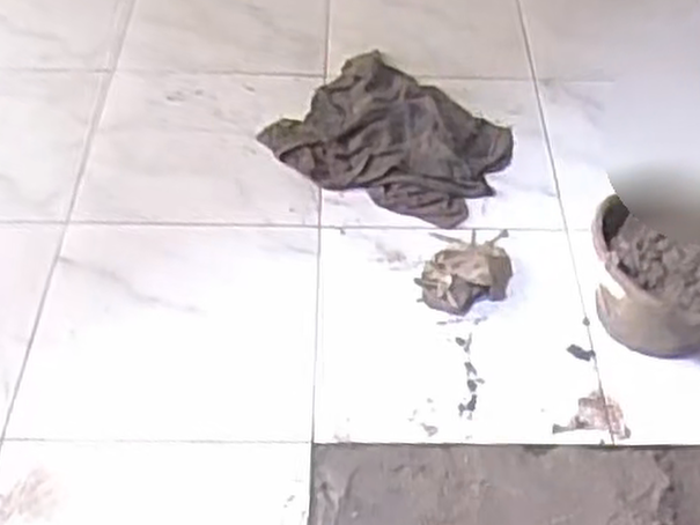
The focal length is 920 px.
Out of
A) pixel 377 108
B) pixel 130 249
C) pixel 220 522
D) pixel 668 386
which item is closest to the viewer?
pixel 220 522

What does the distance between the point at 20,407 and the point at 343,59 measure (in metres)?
0.957

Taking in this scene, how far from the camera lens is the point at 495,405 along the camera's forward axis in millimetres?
1257

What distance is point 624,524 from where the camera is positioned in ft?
3.765

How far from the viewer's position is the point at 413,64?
72.05 inches

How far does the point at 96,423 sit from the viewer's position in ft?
3.950

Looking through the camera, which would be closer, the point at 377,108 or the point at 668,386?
the point at 668,386

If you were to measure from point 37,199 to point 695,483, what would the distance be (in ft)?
3.608

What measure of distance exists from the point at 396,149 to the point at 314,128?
0.154 metres

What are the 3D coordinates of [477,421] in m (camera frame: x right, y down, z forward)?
(0.173, 0.216, 1.239)

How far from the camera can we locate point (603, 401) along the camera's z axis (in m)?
1.264

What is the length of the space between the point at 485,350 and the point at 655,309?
243 mm

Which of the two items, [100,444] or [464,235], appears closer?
[100,444]

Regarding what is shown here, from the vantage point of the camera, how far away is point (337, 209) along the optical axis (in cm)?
152.1

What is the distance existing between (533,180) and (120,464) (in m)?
0.824

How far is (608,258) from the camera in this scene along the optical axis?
48.54 inches

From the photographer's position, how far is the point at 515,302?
1382 mm

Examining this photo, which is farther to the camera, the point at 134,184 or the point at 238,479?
the point at 134,184

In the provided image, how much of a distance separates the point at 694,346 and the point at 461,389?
34.0 centimetres

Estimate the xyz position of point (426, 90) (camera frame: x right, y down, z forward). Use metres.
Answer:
(0.148, -0.332, 1.771)

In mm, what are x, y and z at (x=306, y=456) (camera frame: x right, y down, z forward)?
(-57, 252, 1195)

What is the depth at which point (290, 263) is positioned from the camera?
4.688ft

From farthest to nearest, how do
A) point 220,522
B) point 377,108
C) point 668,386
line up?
point 377,108
point 668,386
point 220,522
